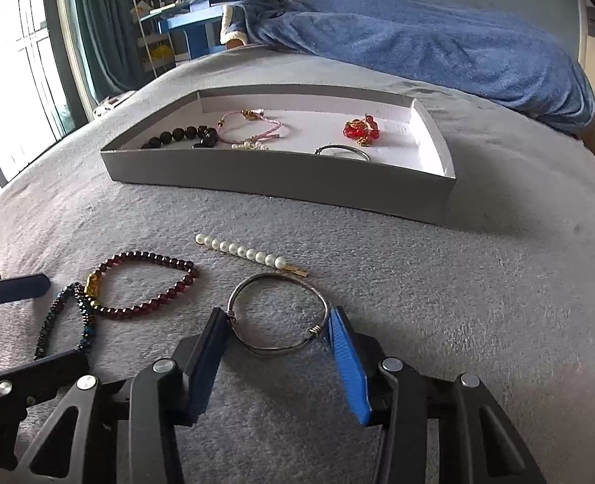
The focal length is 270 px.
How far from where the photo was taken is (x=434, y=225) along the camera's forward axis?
0.164m

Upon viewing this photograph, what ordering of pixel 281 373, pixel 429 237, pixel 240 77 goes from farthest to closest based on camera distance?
pixel 240 77 > pixel 429 237 > pixel 281 373

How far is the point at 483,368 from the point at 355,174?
12.7 centimetres

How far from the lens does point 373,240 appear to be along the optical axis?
0.507ft

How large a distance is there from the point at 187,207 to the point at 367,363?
157 millimetres

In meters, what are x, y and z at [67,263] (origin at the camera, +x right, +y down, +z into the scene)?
(-0.169, 0.014, 0.144)

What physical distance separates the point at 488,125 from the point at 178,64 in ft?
6.670

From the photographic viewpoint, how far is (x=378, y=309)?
123mm

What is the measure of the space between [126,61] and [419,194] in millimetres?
2194

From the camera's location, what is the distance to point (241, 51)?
69.0cm

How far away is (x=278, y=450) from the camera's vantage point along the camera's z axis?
0.254 feet

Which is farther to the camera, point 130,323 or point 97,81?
point 97,81

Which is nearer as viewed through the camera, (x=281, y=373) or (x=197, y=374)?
(x=197, y=374)

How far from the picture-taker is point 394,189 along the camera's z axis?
15.2 cm

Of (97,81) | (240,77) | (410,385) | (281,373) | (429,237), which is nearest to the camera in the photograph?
(410,385)

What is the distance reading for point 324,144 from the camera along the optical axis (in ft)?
0.786

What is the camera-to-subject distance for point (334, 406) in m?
0.091

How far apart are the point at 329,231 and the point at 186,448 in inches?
5.38

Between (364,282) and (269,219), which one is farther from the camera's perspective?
(269,219)

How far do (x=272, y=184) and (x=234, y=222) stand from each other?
0.115ft

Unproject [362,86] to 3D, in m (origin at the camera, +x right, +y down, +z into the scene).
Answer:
(0.122, -0.279, 0.418)

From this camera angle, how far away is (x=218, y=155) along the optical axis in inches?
6.47

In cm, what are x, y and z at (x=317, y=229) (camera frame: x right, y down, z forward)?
(1.2, -0.7, 16.1)
